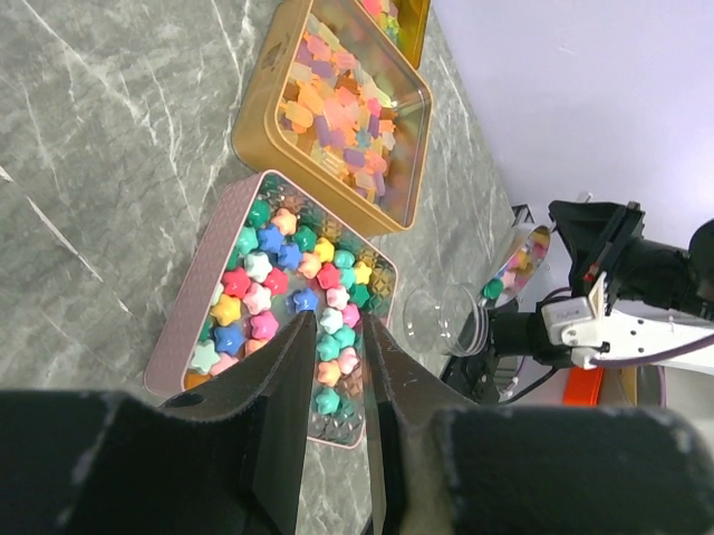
how about point column 20, row 177, is it farther than 360 mm from the camera
1. No
2. Yes
Answer: 1. No
Please report the distance between the lens and point column 385, row 108.
1. 499 mm
2. 49 mm
3. 230 mm
4. 106 mm
Answer: 1. 499 mm
Camera-to-point column 156, row 357 range?
1. 194 mm
2. 284 mm
Answer: 2. 284 mm
Tell me how far it is between point column 349, row 475 and point column 156, row 357.
1. 36 mm
2. 229 mm
3. 66 mm
4. 123 mm
Answer: 2. 229 mm
What depth does the camera see point column 348, row 193 at?
1. 735 mm
2. 375 mm
Answer: 2. 375 mm
